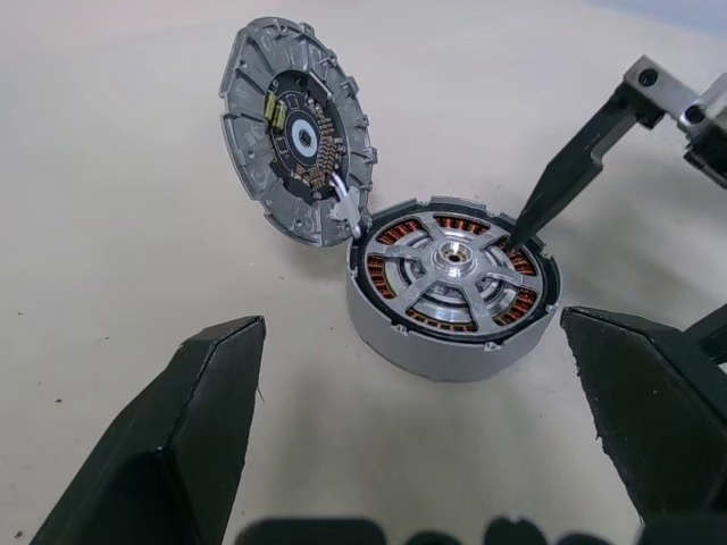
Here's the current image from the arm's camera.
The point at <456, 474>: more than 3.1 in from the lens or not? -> Yes
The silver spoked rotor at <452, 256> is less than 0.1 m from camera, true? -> No
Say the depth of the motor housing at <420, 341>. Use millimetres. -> The depth is 158 mm.
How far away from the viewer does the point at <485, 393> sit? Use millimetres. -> The depth is 175 mm.
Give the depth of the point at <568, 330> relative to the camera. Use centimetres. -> I'd estimate 10.5 cm.
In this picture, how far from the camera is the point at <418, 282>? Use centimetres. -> About 17.7 cm from the camera.
